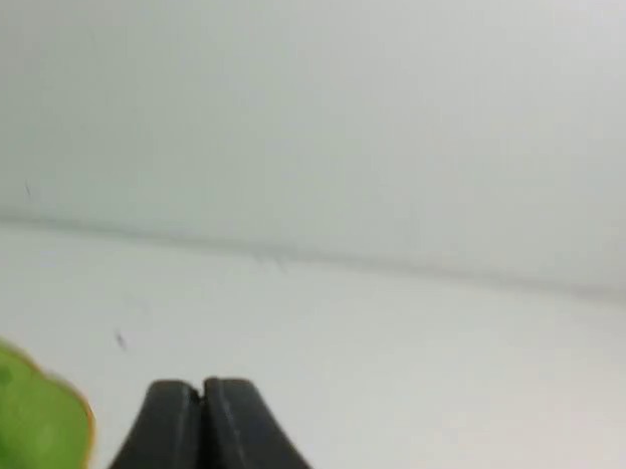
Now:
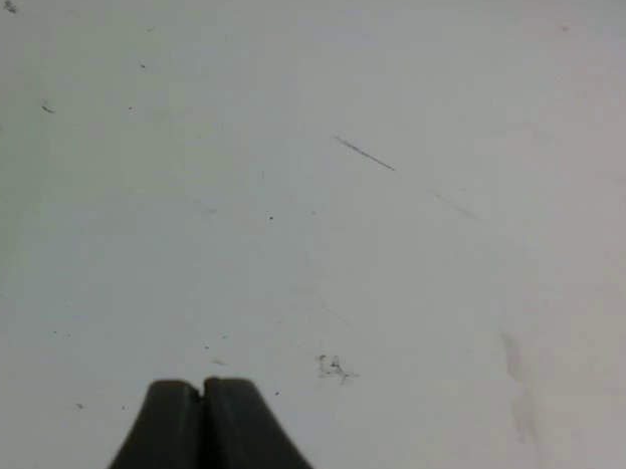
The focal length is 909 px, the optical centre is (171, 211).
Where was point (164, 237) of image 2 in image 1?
out of view
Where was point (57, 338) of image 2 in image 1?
out of view
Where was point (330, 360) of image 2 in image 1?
out of view
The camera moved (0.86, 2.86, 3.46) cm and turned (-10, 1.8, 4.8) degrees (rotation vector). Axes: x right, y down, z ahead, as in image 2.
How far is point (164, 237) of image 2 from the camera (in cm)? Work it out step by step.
In image 1: out of view, so can't triangulate
Depth: about 38.6 cm
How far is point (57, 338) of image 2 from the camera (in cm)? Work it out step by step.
In image 1: out of view, so can't triangulate
Depth: about 33.3 cm
